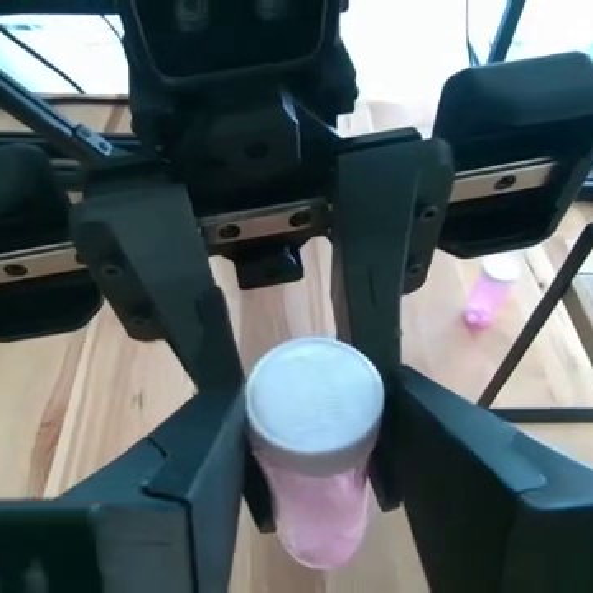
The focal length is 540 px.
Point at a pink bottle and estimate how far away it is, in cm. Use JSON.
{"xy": [313, 386], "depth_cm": 9.9}
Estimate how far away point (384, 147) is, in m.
0.140
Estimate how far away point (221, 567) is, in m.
0.078
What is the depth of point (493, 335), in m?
0.427
